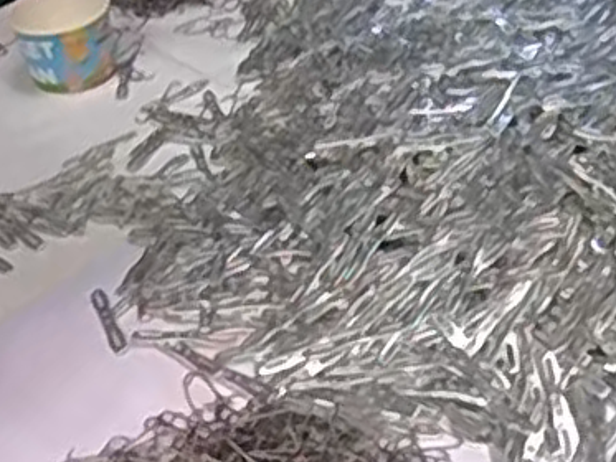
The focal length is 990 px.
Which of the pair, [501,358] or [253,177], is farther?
[253,177]

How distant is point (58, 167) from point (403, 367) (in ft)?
1.268

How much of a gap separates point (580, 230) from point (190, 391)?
0.274 meters

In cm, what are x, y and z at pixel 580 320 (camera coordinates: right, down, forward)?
(16.9, 5.6, 59.9)

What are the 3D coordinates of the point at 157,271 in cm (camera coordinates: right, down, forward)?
(-10.9, 2.9, 72.8)

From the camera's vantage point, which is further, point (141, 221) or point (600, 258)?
point (141, 221)

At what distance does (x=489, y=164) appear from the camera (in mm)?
694

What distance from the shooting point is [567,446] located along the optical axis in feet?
1.850

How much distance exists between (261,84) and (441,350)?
385mm

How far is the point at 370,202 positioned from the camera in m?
0.709

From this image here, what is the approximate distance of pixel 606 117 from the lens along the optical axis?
2.299 ft

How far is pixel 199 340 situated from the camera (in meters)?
0.670

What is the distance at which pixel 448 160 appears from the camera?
711 millimetres

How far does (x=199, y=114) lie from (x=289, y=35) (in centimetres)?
14.2

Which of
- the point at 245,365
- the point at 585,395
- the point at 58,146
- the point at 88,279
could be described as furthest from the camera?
the point at 58,146

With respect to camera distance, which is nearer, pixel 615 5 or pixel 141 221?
pixel 141 221

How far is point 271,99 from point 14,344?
12.57 inches

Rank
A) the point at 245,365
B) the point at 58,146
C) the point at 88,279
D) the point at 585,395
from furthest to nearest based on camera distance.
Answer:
the point at 58,146 > the point at 88,279 > the point at 245,365 > the point at 585,395

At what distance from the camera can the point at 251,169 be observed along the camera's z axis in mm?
811

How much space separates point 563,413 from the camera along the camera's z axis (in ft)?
1.893

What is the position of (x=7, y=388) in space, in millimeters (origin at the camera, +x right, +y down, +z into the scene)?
(-197, 104, 667)

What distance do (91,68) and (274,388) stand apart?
443 millimetres

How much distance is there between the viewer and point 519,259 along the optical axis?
635 millimetres
